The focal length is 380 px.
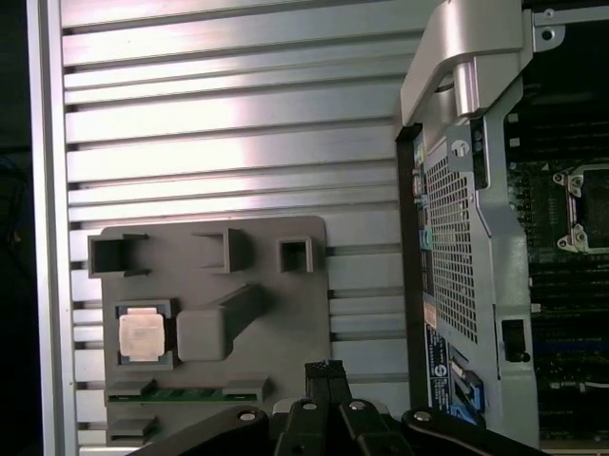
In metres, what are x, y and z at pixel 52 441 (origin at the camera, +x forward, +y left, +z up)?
(0.371, 0.248, -0.209)

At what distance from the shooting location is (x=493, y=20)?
0.585ft

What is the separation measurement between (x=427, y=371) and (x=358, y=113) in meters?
0.24

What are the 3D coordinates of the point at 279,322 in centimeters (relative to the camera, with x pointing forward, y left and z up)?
(35.1, 2.2, -8.4)

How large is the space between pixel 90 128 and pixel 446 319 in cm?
37.3

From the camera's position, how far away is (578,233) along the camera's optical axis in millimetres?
312

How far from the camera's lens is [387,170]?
0.35 m

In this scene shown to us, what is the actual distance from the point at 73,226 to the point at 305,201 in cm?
23.7

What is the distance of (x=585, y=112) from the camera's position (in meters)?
0.32

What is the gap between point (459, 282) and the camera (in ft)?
0.76

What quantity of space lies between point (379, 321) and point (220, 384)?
0.524 ft

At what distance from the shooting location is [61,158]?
380mm

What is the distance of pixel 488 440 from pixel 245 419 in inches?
2.52

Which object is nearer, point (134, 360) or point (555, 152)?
point (555, 152)

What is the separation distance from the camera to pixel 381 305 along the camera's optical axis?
34.8 cm

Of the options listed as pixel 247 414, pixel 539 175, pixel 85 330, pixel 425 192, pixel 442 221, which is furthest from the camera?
pixel 85 330

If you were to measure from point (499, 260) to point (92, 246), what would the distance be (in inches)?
12.37

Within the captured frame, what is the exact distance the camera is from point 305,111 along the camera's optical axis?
14.11 inches

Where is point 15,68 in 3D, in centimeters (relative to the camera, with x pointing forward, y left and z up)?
(130.7, 100.4, 57.1)

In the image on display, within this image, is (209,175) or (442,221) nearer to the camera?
(442,221)

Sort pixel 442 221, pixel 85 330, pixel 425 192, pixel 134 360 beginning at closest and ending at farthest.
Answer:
1. pixel 442 221
2. pixel 425 192
3. pixel 134 360
4. pixel 85 330

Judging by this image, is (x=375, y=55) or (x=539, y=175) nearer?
(x=539, y=175)

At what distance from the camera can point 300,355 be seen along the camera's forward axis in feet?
1.14
